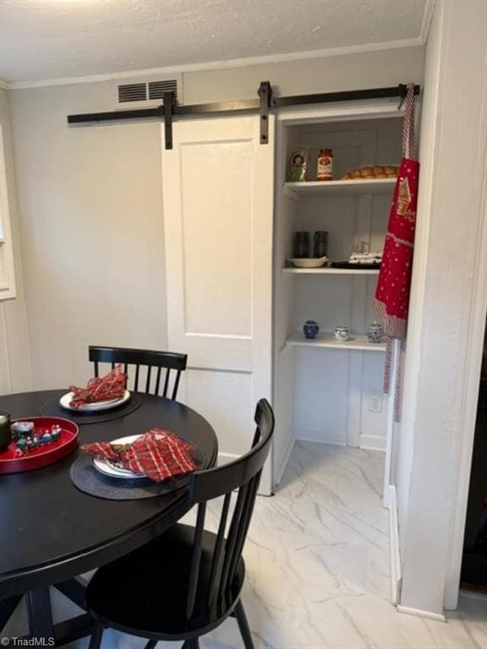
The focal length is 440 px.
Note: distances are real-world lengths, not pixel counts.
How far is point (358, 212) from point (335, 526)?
1910mm

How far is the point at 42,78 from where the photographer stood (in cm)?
260

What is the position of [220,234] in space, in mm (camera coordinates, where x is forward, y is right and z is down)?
(2449, -129, -501)

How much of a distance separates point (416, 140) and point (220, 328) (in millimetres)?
1391

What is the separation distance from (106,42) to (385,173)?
1.57m

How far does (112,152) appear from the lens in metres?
2.62

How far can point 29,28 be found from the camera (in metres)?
2.01

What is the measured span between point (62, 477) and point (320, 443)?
7.49 feet

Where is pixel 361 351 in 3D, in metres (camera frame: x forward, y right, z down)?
(3.08, 0.82, 0.19)

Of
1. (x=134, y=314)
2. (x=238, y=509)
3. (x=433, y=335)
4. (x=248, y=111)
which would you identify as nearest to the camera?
(x=238, y=509)

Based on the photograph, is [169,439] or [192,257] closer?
[169,439]

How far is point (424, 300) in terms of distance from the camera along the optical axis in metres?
1.57

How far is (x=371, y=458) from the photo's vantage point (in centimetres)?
304

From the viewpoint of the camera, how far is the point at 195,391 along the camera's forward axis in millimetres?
2660

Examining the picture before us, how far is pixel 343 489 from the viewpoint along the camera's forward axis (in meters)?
2.66

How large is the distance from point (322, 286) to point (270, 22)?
1597 mm

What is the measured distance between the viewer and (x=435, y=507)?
1666mm

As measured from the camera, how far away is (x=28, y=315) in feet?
9.66

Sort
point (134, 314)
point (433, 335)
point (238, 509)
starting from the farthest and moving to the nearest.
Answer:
point (134, 314) > point (433, 335) > point (238, 509)

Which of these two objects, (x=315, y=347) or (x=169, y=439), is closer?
(x=169, y=439)

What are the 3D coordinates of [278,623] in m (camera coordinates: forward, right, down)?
(1.72, 0.14, 1.17)

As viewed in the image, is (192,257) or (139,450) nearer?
(139,450)

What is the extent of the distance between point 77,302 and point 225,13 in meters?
1.83
